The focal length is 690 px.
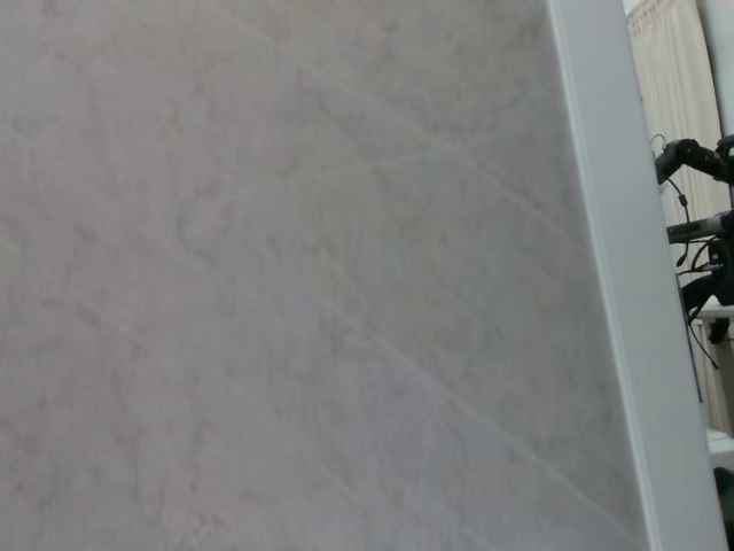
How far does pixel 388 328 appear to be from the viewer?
0.508 meters

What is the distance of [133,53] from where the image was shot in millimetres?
506

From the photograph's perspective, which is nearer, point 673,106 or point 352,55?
point 352,55

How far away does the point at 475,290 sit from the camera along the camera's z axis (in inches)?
20.35

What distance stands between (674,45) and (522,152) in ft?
8.534

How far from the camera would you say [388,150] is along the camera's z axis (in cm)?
51.6

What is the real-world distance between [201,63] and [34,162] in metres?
0.136

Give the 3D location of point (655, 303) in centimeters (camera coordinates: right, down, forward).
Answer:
(21.4, 2.0, 53.2)

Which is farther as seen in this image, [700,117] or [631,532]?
[700,117]

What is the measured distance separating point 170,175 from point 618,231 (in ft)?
1.101

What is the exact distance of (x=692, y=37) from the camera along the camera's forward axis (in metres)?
2.685

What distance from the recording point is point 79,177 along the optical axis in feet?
1.626

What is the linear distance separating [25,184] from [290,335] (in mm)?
214

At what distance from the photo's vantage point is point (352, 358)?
0.504 meters

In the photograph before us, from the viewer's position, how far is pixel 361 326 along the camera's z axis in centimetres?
50.5

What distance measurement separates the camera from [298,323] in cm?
50.1

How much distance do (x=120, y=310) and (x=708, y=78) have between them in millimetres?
2740

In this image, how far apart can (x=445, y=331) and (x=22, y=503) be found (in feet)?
1.044

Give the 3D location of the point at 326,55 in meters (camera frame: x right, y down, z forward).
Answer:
(-0.036, -0.164, 0.518)

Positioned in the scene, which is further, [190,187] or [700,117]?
[700,117]

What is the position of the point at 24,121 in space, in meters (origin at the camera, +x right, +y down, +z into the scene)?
(-0.248, -0.110, 0.496)
